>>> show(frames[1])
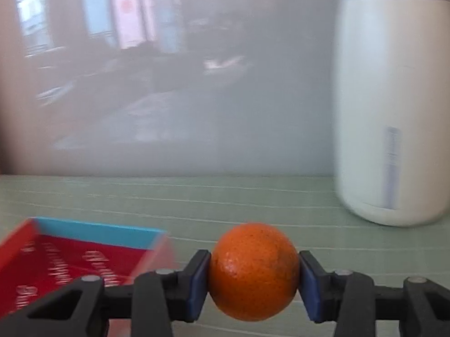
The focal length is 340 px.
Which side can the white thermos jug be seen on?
right
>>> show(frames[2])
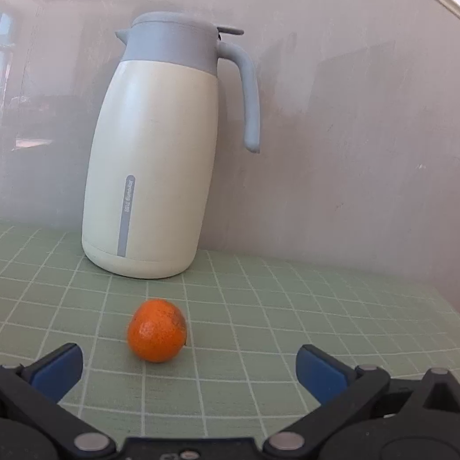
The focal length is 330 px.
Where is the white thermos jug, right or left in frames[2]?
left
